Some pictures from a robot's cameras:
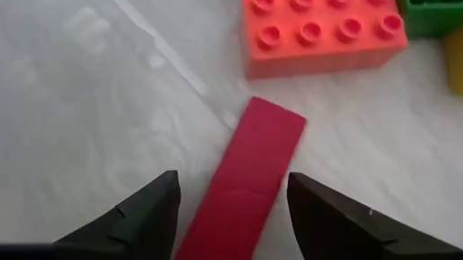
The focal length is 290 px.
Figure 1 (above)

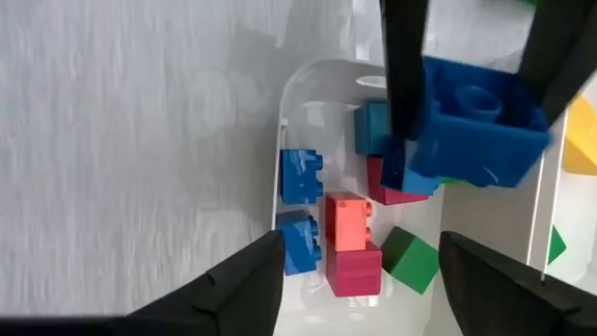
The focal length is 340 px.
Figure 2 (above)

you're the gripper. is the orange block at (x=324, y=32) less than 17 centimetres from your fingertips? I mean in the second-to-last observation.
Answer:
yes
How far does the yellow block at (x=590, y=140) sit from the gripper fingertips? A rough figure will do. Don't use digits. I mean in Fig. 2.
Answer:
twenty-three centimetres
